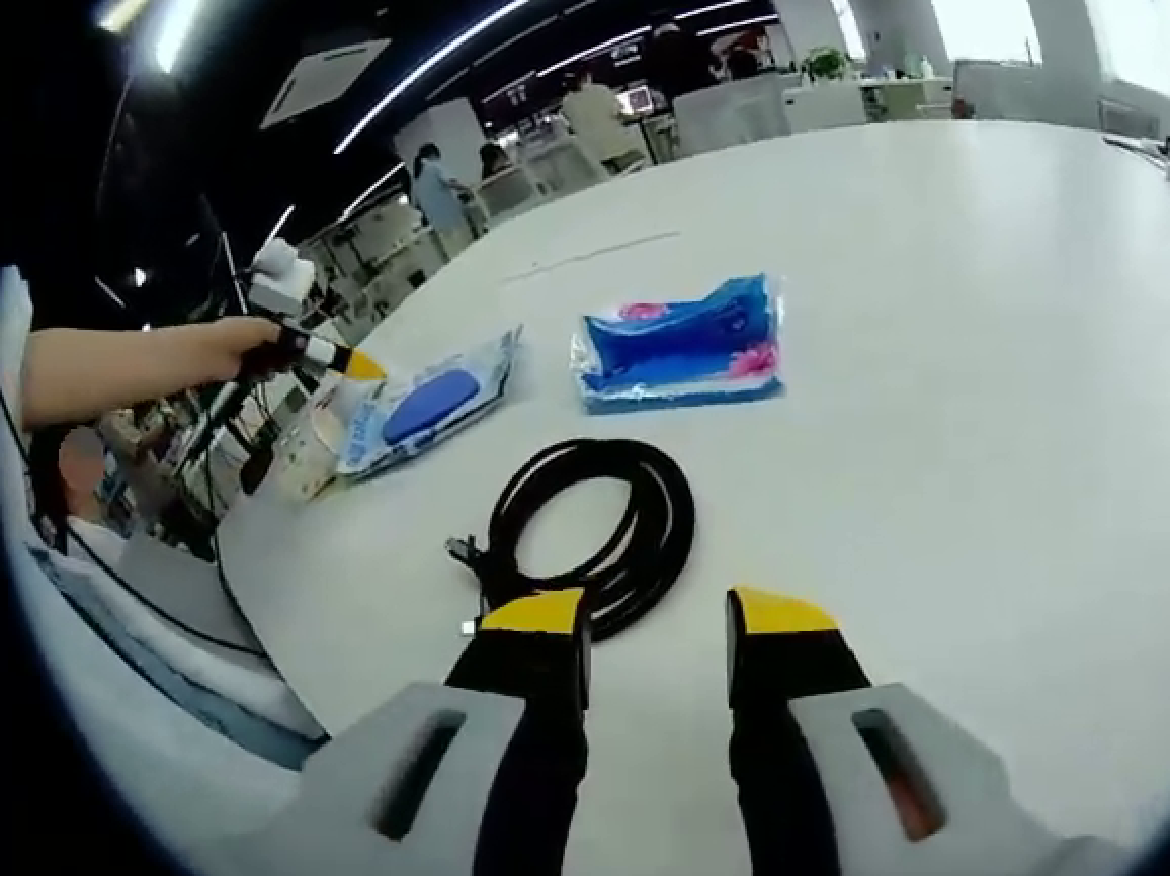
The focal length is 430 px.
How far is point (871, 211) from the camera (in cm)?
36.9
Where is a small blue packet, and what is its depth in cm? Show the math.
Pixel: (711, 351)
Edge pixels: (572, 352), (776, 336)
Span in the image = sqrt((776 - 572)^2 + (352 - 336)^2) = 205 px
True span ≈ 13.4 cm
Depth = focal length * true span / span in the image = 430 * 13.4 / 205 = 28.1 cm
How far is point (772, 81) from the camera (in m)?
1.200
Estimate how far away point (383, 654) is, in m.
0.173
